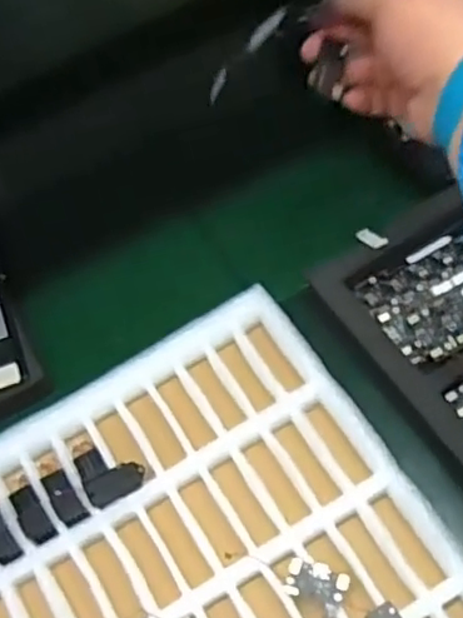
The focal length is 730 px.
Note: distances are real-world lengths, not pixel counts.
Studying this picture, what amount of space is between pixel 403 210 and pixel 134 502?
1.005 ft

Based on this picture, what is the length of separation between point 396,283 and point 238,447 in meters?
0.187

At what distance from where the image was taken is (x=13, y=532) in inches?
18.68

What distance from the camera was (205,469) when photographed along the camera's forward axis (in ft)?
1.582

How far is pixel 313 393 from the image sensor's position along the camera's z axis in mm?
502

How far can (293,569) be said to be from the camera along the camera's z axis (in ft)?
1.425

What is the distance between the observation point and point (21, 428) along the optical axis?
1.728 ft

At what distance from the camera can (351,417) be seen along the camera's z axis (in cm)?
48.3

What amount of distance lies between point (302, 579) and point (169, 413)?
0.152 metres

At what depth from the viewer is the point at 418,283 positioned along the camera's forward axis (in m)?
0.570

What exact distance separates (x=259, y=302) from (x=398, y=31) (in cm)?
18.9

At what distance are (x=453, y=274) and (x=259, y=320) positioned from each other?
157 mm

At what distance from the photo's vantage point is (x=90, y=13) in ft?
4.013

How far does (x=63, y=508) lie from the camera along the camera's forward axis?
18.84 inches

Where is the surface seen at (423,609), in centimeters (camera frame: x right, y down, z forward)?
(11.6, 18.1, 41.3)

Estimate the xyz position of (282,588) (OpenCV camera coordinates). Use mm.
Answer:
(31, 173, 429)

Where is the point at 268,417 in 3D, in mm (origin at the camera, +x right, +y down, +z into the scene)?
(25, 75, 490)
